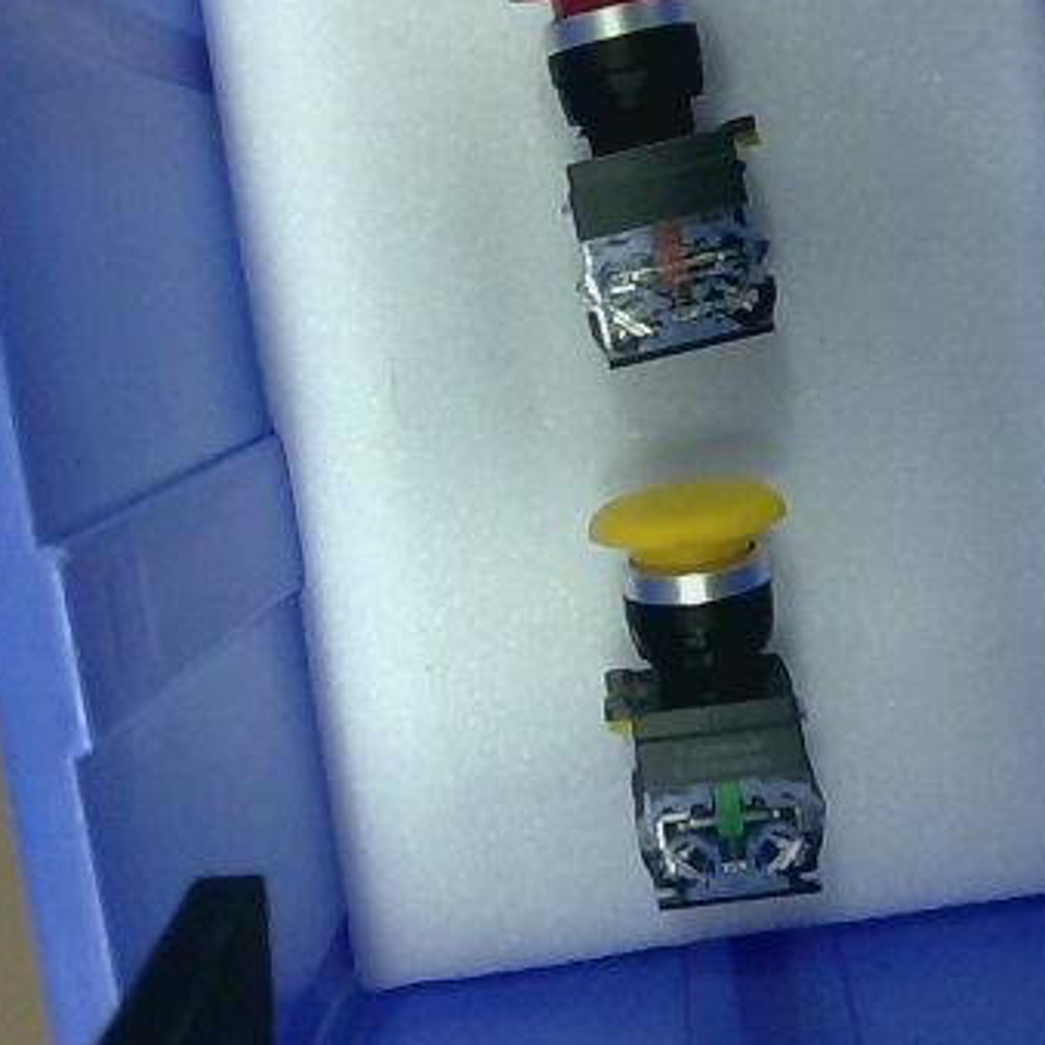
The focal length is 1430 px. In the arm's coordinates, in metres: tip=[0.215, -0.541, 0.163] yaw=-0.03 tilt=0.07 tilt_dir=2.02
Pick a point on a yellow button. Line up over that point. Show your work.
Yellow button: at (698, 525)
Where the gripper would land: (696, 660)
Offset right in the image: about 0.000 m
Offset up in the image: about 0.026 m
Image right, in the arm's axes = (cos(yaw), sin(yaw)) = (cos(-0.03), sin(-0.03)) = (1.000, -0.030)
Image up, in the arm's axes = (-sin(yaw), cos(yaw)) = (0.030, 1.000)
Move = offset right * image right + offset up * image up = 0.000 * (1.000, -0.030) + 0.026 * (0.030, 1.000) = (0.001, 0.026) m
New position = tip + move = (0.215, -0.541) + (0.001, 0.026) = (0.216, -0.515) m
Length of the move = sqrt(0.001^2 + 0.026^2) = 0.026 m
Already lined up (within 0.02 m)? 0.026 >= 0.02, so no
